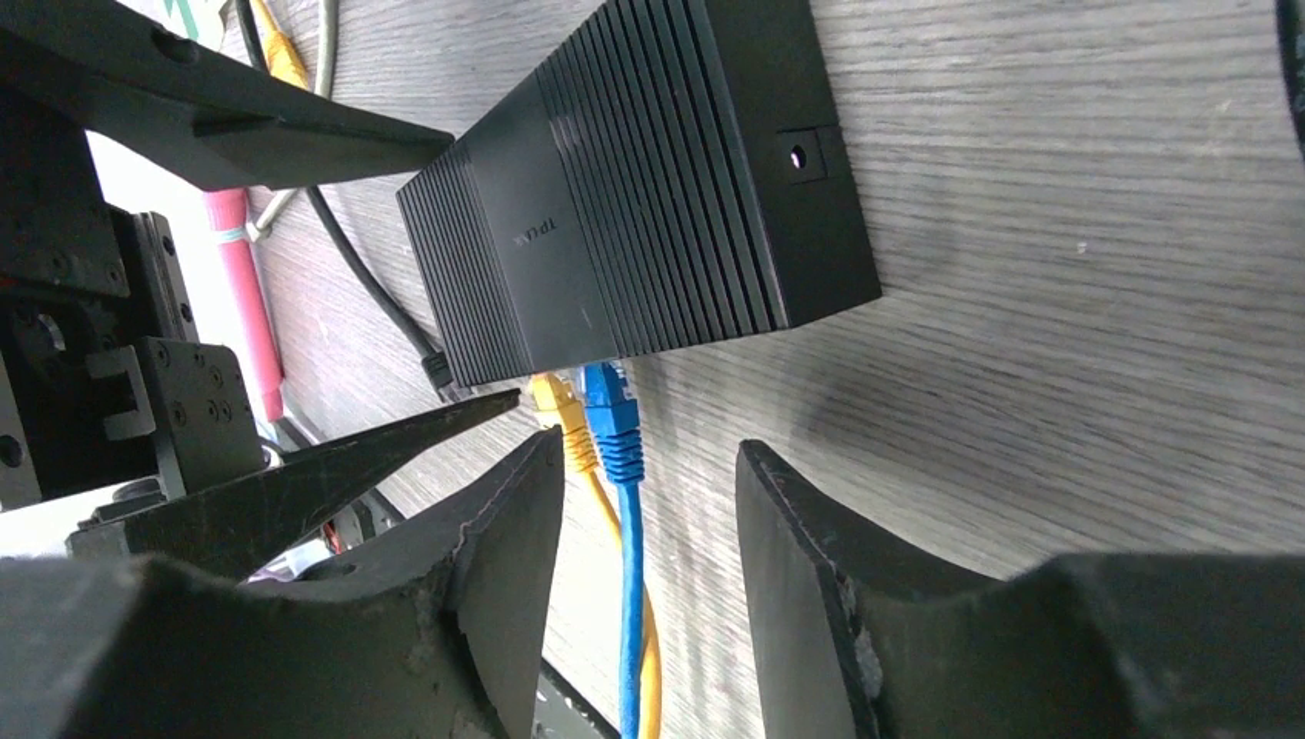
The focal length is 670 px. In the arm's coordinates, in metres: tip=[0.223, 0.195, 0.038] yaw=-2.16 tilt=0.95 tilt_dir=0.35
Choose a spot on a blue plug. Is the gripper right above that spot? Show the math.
Blue plug: at (611, 416)
Going straight down, the gripper lands at: (726, 412)
Error right in the image ≈ -0.023 m
Error up in the image ≈ -0.003 m
Image right, in the arm's axes = (cos(yaw), sin(yaw)) = (cos(-2.16), sin(-2.16)) = (-0.556, -0.831)
Image up, in the arm's axes = (-sin(yaw), cos(yaw)) = (0.831, -0.556)
Move = error right * image right + error up * image up = -0.023 * (-0.556, -0.831) + (-0.003) * (0.831, -0.556) = (0.010, 0.021) m
New position = tip + move = (0.223, 0.195) + (0.010, 0.021) = (0.233, 0.216) m
Length of the move = sqrt(0.010^2 + 0.021^2) = 0.023 m
Lined up (within 0.02 m)? 0.023 >= 0.02, so no
